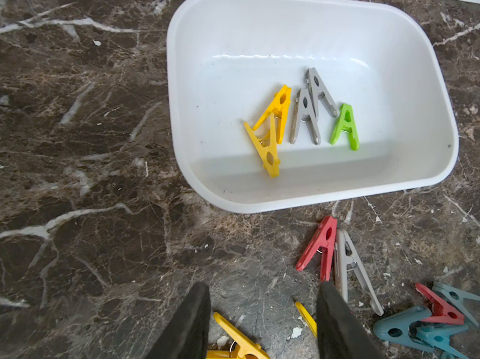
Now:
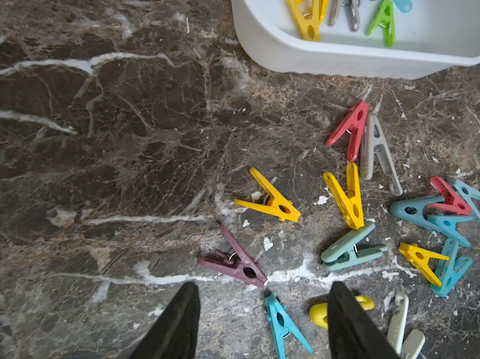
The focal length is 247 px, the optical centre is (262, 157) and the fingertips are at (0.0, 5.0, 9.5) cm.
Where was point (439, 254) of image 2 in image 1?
out of view
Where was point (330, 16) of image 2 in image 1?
[290, 134]
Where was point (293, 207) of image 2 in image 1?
[262, 353]
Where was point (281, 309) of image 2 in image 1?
out of view
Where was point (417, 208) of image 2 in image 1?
[401, 329]
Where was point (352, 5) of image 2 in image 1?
[312, 121]
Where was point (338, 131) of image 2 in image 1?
[307, 253]
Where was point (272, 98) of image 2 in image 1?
[236, 227]
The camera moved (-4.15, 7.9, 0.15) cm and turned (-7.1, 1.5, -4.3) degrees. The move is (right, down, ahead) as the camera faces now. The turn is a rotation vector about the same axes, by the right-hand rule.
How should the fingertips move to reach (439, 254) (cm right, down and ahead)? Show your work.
In image 1: out of view, so can't triangulate
Depth by eye ≈ 24.6 cm
Right of the camera ≈ 17.8 cm
Down from the camera ≈ 9.1 cm
Offset = (right, down, depth) - fingertips = (17.8, 9.1, 24.6) - (0.0, 5.0, 9.5) = (17.8, 4.1, 15.1) cm
Would closing now pinch that exact spot? no
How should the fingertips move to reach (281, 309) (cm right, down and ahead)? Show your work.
In image 1: out of view, so can't triangulate
Depth by eye ≈ 19.5 cm
Right of the camera ≈ 1.5 cm
Down from the camera ≈ 11.2 cm
Offset = (right, down, depth) - fingertips = (1.5, 11.2, 19.5) - (0.0, 5.0, 9.5) = (1.5, 6.2, 10.0) cm
Would closing now pinch that exact spot? no
